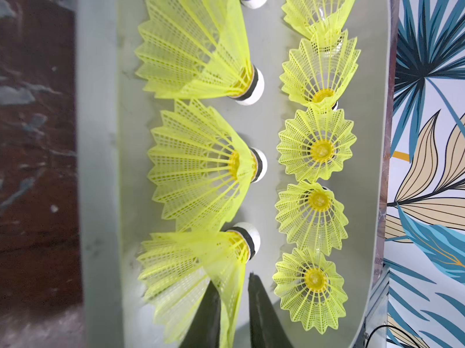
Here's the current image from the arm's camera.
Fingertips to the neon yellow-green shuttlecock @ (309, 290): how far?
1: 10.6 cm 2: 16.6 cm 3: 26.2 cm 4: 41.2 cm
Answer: 2
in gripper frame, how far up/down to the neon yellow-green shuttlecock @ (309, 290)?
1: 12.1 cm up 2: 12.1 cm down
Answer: 2
